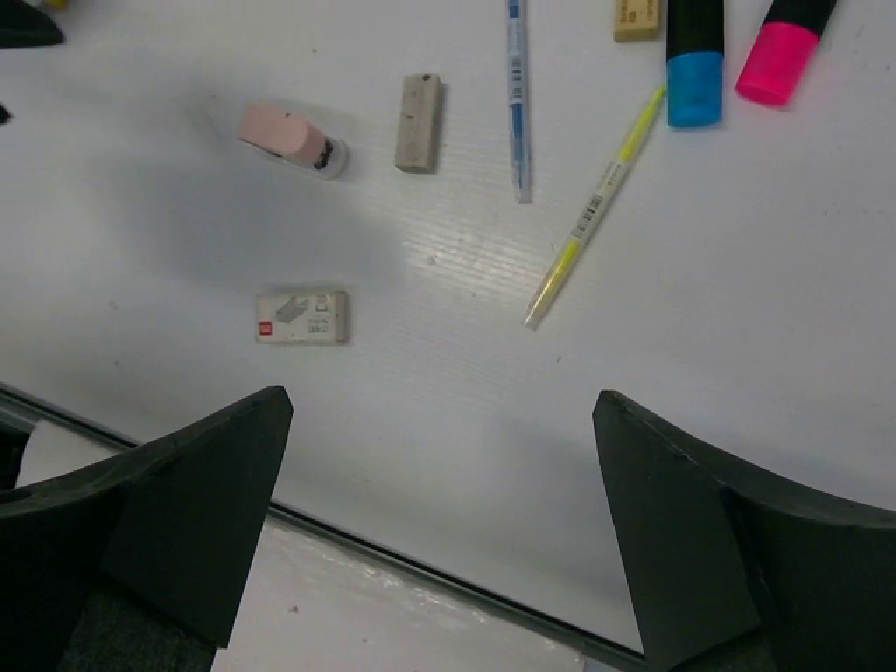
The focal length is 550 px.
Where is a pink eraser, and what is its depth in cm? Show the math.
Position in the image: (269, 126)
Endpoints: (275, 152), (291, 115)
Apparent span = sqrt((291 - 275)**2 + (152 - 115)**2) = 40 px
Actual span ~ 2.2 cm
Distance from the camera = focal length * actual span / apparent span = 550 * 2.2 / 40 = 30.2 cm
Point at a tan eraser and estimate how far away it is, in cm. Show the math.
Position in the image: (630, 24)
Endpoints: (615, 21), (658, 21)
Apparent span = 658 - 615 = 43 px
Actual span ~ 2.2 cm
Distance from the camera = focal length * actual span / apparent span = 550 * 2.2 / 43 = 28.1 cm
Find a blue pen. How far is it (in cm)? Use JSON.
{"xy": [518, 76], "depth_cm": 30.1}
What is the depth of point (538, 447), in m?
0.302
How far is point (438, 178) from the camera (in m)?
0.320
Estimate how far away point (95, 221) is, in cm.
38.8
